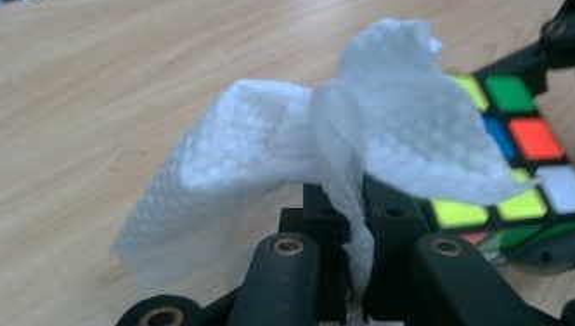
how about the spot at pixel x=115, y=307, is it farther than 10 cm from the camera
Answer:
Yes
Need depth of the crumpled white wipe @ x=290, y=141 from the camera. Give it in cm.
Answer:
9.0 cm
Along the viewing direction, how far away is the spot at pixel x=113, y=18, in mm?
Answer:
293 mm
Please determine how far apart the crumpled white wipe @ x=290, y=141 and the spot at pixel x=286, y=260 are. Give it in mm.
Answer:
31 mm
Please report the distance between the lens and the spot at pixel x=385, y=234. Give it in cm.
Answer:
7.6 cm
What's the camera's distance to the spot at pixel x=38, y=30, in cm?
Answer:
28.1 cm
